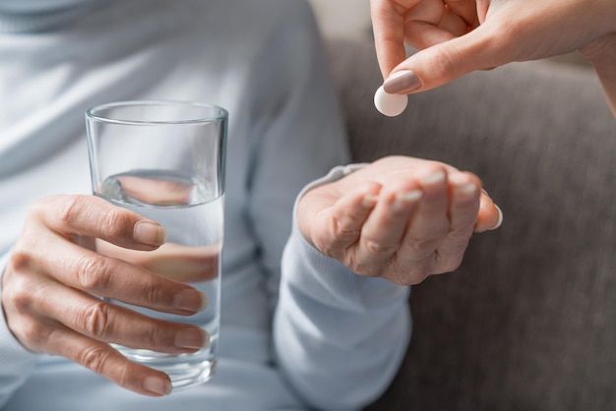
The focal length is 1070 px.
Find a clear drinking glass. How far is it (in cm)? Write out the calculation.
Location: (168, 196)
Edge pixels: (149, 101), (198, 382)
Size in the image = √((198 - 149)² + (382 - 101)²) = 285 px
Physical size ≈ 13.6 cm
Depth = focal length × physical size / size in the image = 1070 × 13.6 / 285 = 51.1 cm
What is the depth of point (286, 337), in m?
0.665
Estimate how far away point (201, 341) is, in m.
0.523
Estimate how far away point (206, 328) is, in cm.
53.2
